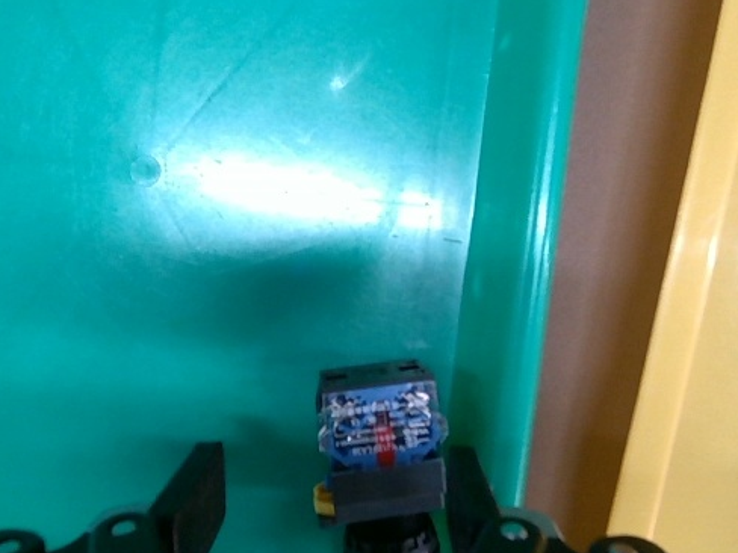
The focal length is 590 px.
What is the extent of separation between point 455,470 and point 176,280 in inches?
4.12

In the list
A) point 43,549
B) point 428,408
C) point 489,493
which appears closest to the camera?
point 43,549

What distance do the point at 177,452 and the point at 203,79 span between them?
0.12 metres

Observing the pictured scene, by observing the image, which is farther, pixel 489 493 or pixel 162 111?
pixel 162 111

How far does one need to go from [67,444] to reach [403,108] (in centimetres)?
15.3

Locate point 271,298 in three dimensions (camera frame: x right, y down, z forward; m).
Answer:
(-0.031, 0.007, 0.190)

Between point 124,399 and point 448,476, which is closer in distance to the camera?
point 448,476

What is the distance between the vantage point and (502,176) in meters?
0.18

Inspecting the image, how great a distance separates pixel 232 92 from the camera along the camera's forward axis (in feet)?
0.61

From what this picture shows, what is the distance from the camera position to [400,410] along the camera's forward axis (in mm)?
167

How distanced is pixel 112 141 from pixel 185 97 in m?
0.03

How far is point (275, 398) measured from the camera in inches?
7.58

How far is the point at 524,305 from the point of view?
0.577 feet

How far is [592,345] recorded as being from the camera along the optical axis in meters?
0.20

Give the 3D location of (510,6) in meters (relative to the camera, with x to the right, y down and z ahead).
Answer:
(0.046, -0.087, 0.186)

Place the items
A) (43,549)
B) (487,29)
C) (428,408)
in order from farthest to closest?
(487,29) → (428,408) → (43,549)

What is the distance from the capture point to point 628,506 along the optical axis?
175 mm

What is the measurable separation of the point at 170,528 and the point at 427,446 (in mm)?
74

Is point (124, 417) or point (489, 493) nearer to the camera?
point (489, 493)

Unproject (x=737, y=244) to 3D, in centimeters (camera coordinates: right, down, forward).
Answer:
(12.8, -1.1, 20.0)

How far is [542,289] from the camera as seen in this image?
174mm

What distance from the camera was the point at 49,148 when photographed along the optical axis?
0.596ft

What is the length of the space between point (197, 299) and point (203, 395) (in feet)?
0.10
